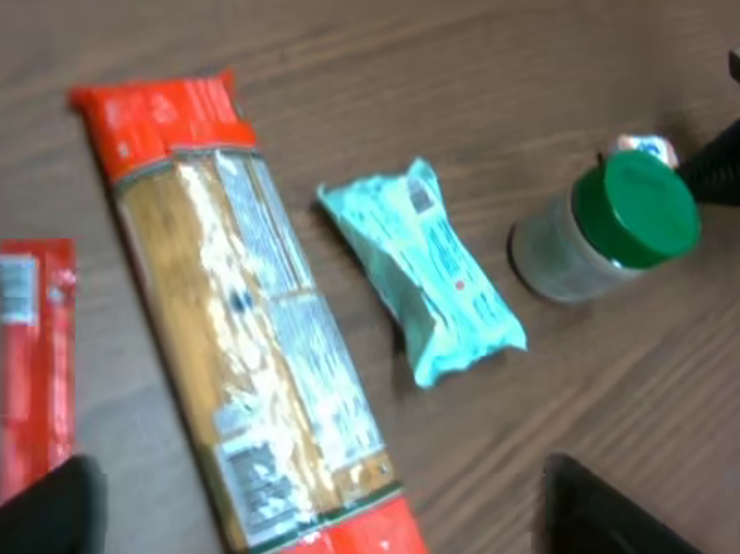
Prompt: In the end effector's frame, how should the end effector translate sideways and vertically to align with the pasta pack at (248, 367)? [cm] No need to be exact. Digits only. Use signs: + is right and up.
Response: -3, -8

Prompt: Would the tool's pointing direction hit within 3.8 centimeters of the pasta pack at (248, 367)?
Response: no

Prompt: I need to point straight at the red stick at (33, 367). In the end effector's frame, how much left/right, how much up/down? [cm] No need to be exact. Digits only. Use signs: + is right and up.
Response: -12, -8

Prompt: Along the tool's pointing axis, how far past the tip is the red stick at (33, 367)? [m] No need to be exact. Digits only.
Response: 0.14

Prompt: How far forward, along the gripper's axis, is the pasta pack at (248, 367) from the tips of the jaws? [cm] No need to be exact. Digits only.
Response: 15

